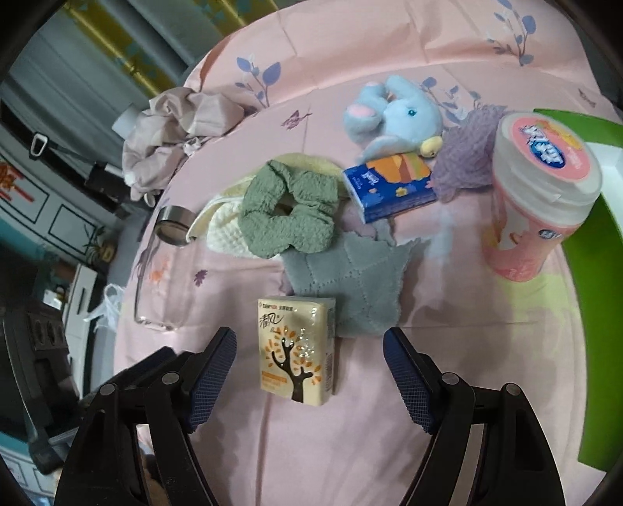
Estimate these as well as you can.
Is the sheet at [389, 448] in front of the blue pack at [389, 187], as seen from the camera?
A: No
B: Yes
B
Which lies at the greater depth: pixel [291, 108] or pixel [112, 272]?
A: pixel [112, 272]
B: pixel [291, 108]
A
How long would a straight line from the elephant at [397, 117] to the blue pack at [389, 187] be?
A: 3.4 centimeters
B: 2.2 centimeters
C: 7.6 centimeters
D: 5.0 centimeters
C
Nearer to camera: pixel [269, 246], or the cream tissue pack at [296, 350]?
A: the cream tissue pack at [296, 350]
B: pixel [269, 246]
A
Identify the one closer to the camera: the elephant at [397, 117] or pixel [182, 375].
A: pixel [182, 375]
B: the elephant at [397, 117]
A
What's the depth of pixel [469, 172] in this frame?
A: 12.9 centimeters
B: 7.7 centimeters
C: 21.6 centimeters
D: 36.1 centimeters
A
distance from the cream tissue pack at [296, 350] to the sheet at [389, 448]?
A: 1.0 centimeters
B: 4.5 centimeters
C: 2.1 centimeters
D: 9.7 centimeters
D
